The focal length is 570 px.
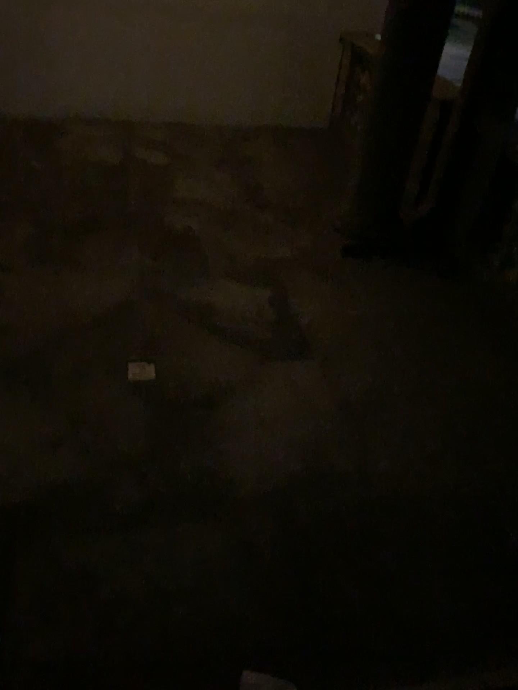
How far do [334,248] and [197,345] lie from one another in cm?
163

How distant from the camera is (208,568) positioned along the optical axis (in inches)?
84.4

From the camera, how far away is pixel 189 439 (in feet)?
8.73

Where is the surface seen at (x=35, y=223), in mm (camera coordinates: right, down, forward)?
(-1637, -837, 4188)

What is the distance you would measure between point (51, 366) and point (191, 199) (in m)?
2.31

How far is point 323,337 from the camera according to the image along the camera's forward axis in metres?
3.41

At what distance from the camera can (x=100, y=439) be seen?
260cm

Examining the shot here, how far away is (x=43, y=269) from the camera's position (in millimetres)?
3709

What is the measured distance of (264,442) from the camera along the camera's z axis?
8.84 ft

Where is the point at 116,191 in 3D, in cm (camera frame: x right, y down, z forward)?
(-118, -122, 474)

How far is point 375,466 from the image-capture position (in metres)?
2.65

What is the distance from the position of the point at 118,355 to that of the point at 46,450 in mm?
718

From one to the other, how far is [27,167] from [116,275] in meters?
1.92

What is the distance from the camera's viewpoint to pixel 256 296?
370 cm

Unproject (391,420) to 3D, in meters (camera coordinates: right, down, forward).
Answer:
(0.68, 0.42, 2.90)

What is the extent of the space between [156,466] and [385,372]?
141 cm

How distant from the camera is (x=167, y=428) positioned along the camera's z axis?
2699mm
